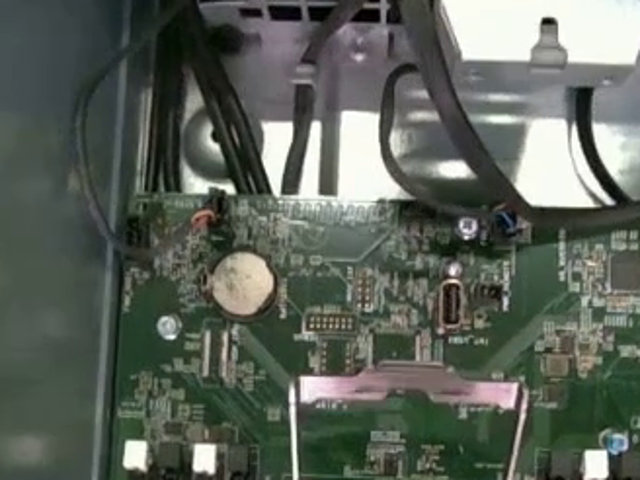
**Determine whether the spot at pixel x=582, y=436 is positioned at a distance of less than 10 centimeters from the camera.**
No

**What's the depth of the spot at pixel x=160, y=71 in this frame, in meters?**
About 0.284 meters from the camera.

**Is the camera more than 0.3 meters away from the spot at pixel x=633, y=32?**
No

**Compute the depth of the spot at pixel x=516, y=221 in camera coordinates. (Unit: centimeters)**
Close to 23.3 centimeters.

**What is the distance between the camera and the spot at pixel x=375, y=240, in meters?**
Around 0.251 meters.

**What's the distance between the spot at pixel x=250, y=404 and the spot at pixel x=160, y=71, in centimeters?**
Close to 12.3 centimeters.

